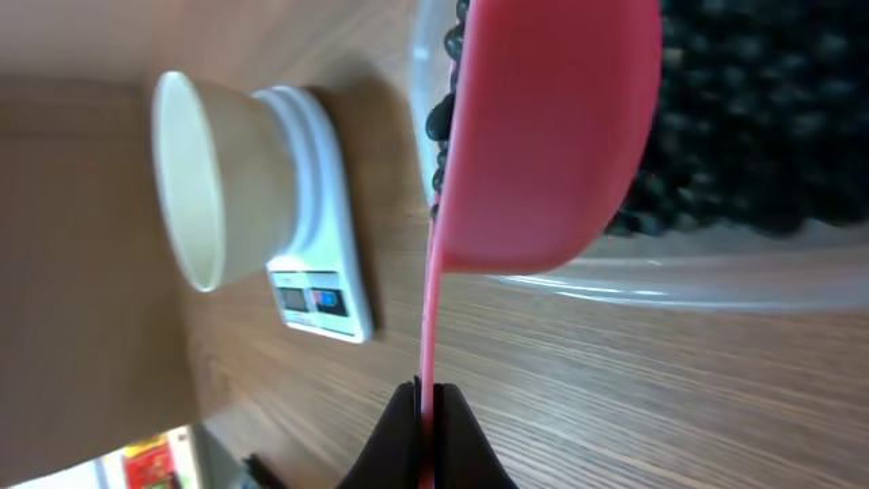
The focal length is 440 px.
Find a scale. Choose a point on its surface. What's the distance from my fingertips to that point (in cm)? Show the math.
Where the fingertips would meet: at (428, 405), depth ≈ 9.5 cm
Scale: at (315, 277), depth ≈ 37.8 cm
Ahead = object depth − fingertip depth = 37.8 − 9.5 = 28.3 cm
Right of the fingertips ≈ -9.8 cm
Down from the fingertips ≈ -0.6 cm
Total distance = √(ahead² + right² + down²) = √(28.3² + (-9.8)² + (-0.6)²) = 30.0 cm
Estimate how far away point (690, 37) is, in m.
0.118
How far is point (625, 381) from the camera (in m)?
0.202
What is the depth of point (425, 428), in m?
0.077
